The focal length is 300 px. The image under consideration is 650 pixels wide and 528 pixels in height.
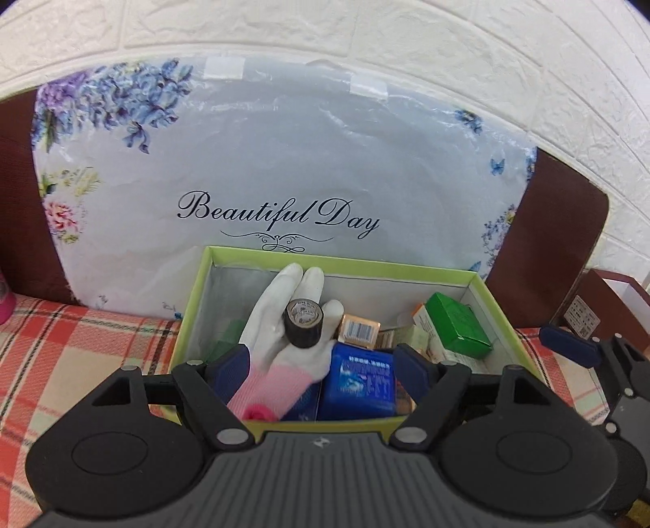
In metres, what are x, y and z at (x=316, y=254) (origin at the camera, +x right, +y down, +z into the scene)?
(-0.004, -0.019, 0.271)

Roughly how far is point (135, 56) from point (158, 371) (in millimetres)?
276

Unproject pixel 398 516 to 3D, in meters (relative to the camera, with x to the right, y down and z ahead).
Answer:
(0.013, 0.040, 0.037)

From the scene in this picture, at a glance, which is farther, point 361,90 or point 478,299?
point 478,299

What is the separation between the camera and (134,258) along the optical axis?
0.249 m

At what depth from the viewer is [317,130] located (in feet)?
0.671

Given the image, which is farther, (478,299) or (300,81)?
(478,299)

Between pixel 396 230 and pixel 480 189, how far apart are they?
0.302 ft

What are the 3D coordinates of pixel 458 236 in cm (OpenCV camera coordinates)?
(13.5, -3.7, 27.4)

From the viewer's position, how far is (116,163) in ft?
0.628

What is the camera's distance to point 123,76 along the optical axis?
0.156 metres

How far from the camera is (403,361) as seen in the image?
127 mm

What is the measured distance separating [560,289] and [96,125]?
585 millimetres

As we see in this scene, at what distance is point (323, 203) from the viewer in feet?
0.791

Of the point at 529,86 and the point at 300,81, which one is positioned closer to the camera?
the point at 300,81

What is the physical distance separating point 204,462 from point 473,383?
8.2 cm

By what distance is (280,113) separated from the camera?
19.4cm

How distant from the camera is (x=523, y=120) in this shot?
22.6 centimetres

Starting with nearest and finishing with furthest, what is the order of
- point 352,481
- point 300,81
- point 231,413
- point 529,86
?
point 352,481 → point 231,413 → point 300,81 → point 529,86

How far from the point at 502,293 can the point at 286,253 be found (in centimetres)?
27.4

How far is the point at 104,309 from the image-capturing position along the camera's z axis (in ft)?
0.936

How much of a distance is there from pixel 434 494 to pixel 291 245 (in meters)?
0.235

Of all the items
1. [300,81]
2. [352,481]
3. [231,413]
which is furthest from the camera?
[300,81]
